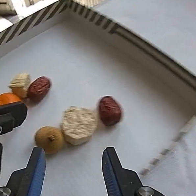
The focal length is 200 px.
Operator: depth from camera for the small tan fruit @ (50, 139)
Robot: 16.1 centimeters
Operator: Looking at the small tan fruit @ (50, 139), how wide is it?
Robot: 2.3 centimeters
